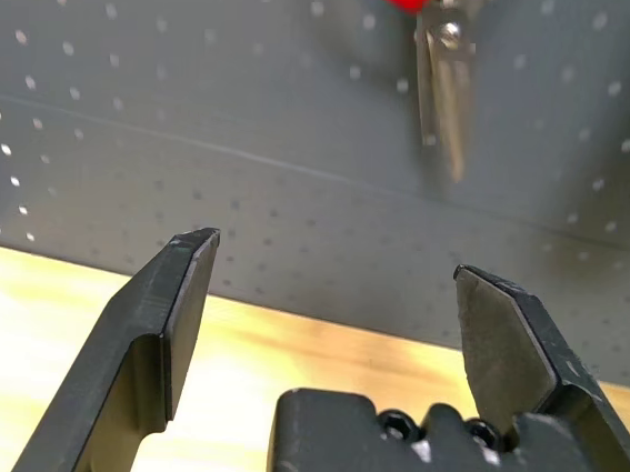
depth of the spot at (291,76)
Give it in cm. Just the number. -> 21.3
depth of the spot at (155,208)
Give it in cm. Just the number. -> 27.4
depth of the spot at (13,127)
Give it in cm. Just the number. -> 24.9
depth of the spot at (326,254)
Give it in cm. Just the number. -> 28.4
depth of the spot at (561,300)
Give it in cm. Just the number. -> 28.8
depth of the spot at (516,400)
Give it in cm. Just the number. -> 9.2
